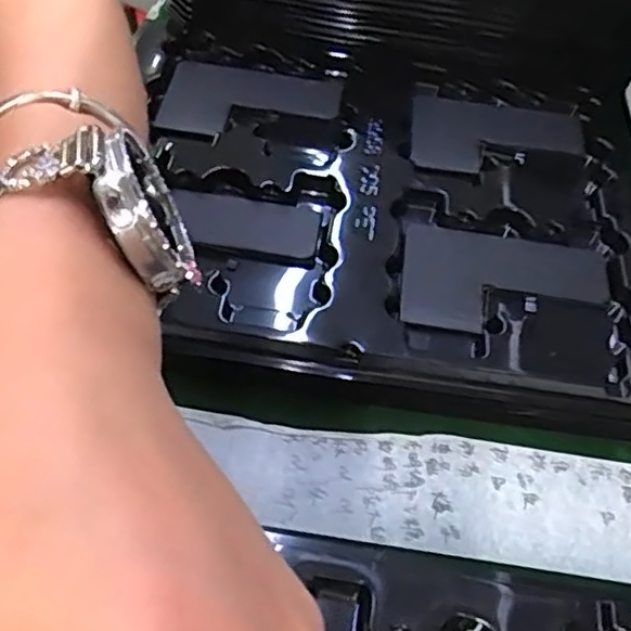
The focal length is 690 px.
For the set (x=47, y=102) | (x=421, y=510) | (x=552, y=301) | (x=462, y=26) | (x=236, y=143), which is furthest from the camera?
(x=462, y=26)

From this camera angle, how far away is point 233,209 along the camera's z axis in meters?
0.331

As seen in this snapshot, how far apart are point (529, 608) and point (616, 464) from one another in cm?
10.0

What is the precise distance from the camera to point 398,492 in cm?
28.8

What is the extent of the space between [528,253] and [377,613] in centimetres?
18.2

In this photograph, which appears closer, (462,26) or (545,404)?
(545,404)

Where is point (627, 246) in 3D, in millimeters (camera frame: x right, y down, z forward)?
(149, -33, 328)

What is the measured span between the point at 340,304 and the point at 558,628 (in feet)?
0.467

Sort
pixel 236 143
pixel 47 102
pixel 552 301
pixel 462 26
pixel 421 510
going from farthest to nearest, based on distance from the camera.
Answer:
pixel 462 26, pixel 236 143, pixel 552 301, pixel 421 510, pixel 47 102

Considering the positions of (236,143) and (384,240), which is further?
(236,143)

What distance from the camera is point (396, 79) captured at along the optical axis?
404 mm

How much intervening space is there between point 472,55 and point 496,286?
0.592 feet

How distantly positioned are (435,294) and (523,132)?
13.0cm

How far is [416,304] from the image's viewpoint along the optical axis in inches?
12.15

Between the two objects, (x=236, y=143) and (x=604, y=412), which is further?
(x=236, y=143)

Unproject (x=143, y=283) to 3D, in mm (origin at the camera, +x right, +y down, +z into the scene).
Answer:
(-44, -8, 178)

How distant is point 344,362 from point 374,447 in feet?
0.133

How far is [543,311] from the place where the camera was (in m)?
0.313

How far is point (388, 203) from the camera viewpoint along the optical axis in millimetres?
331

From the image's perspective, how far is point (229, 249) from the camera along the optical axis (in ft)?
1.051

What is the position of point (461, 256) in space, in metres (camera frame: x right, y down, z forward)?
(0.069, -0.028, 0.325)

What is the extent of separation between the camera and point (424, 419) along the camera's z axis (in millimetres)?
305

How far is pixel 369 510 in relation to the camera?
11.20 inches
